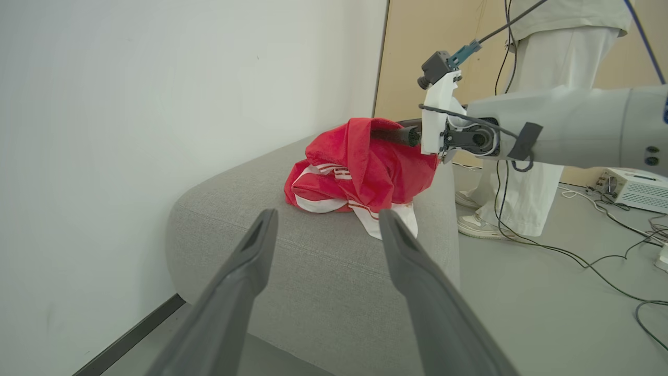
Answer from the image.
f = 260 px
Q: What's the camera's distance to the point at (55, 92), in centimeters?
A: 31.9 cm
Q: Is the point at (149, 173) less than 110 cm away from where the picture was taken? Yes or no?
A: yes
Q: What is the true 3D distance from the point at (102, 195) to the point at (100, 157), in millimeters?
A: 62 mm
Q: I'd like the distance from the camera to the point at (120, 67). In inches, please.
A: 15.0 in
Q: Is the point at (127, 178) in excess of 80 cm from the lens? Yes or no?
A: no
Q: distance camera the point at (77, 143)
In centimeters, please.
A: 35.8 cm
